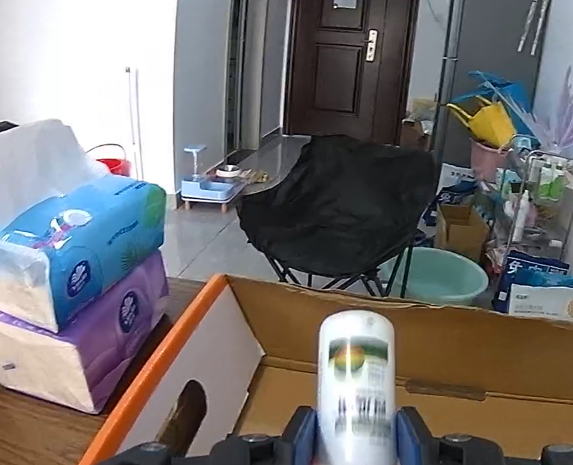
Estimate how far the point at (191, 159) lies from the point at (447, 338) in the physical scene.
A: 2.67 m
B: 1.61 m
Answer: A
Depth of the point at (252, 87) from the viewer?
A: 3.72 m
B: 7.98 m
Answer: A
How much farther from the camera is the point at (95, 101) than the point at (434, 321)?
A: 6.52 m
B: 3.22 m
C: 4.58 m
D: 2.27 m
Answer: D
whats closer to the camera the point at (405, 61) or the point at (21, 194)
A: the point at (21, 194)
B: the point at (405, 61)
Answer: A
